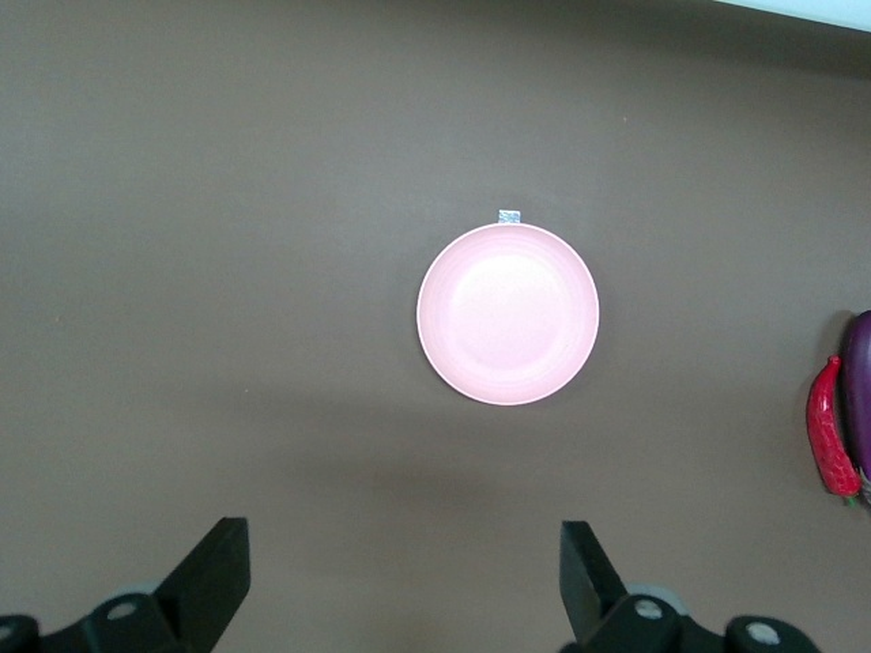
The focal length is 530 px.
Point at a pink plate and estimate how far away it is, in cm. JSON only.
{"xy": [509, 299], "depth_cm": 59.0}
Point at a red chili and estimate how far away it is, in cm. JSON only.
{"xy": [839, 475], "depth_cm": 61.1}
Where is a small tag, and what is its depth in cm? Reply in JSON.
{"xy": [506, 216], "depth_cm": 58.7}
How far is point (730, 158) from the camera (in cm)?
59.1
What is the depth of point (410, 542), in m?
0.617
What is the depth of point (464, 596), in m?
0.624
